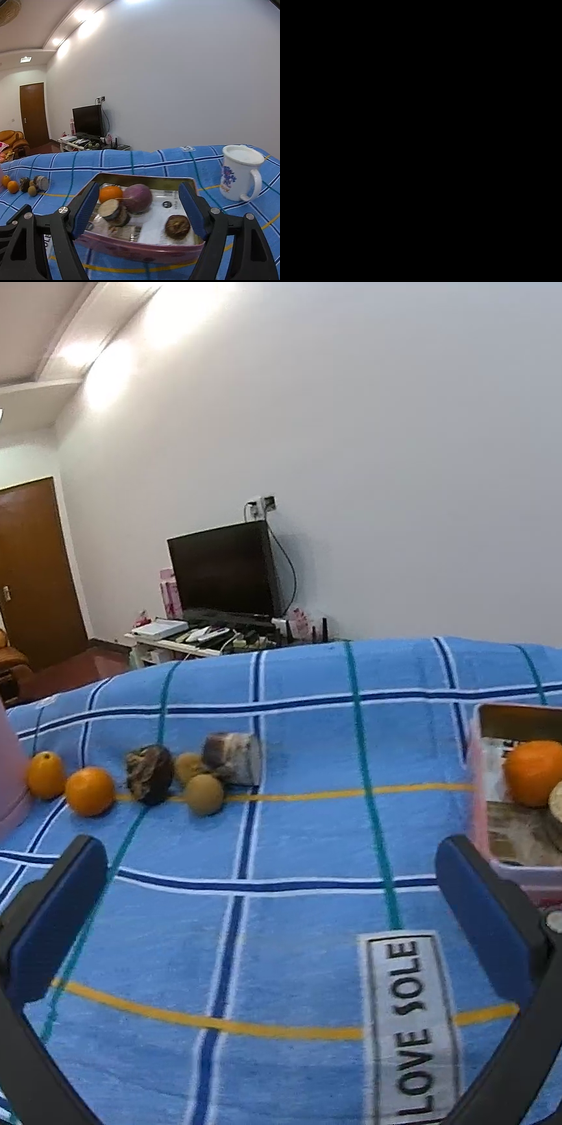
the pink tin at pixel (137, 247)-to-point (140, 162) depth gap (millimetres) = 209
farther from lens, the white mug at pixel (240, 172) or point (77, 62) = point (77, 62)
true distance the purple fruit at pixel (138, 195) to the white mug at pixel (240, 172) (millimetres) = 190
